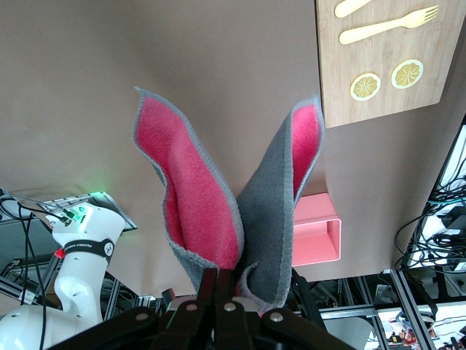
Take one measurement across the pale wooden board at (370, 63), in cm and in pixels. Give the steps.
True size ≈ 25.4 cm
Edge pixels: (320, 63), (450, 63)
Apparent size = 450 − 320 = 130 px
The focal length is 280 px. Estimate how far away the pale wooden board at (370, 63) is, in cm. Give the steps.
Distance = focal length × true size ÷ apparent size = 280 × 25.4 ÷ 130 = 54.7 cm
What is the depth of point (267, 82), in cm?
56.2
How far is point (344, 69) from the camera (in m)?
0.541
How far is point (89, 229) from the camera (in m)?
0.780
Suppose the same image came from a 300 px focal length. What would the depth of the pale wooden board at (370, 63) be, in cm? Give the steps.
Distance = focal length × true size ÷ apparent size = 300 × 25.4 ÷ 130 = 58.6 cm
